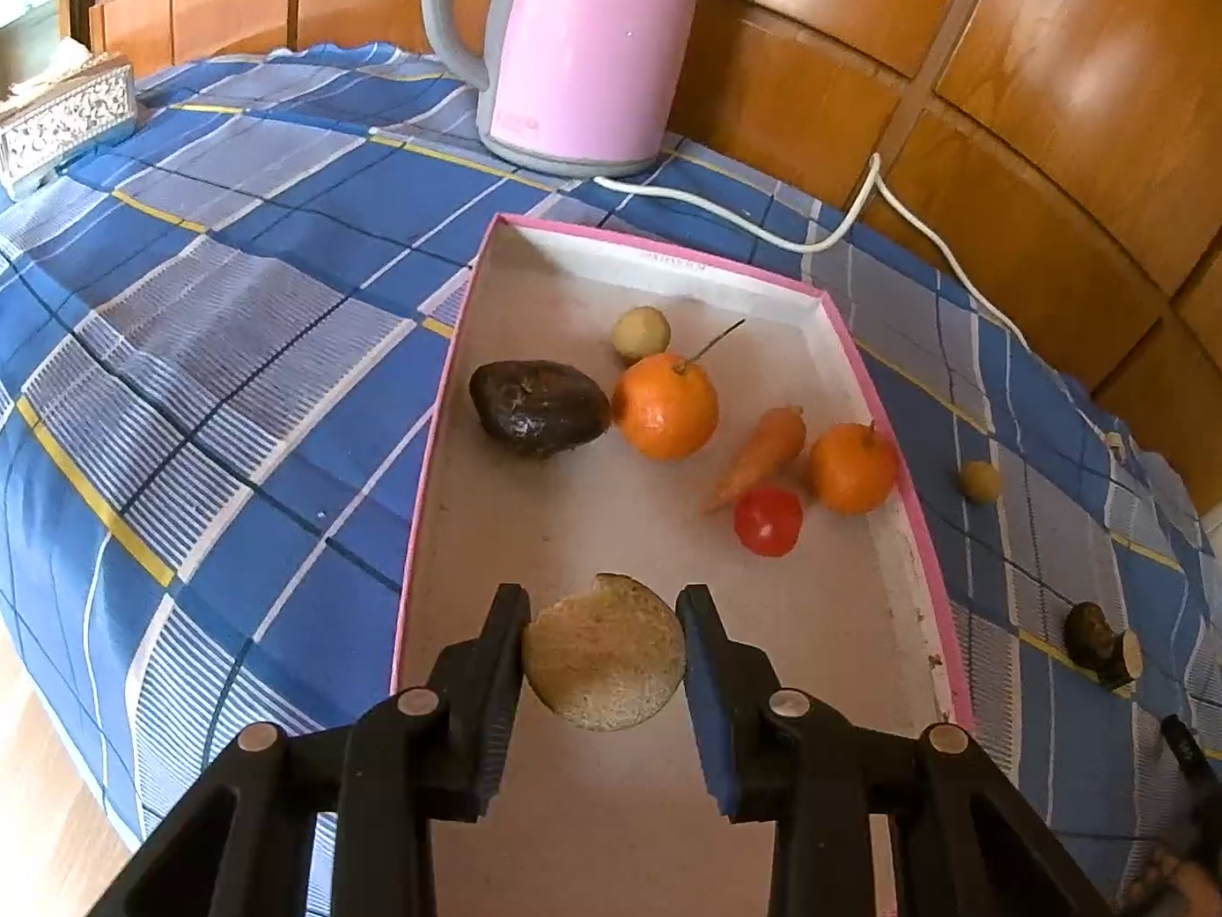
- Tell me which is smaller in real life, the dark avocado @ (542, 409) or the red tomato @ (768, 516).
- The red tomato
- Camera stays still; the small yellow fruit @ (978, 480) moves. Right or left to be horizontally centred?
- Left
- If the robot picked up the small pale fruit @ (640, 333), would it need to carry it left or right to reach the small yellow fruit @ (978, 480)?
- Right
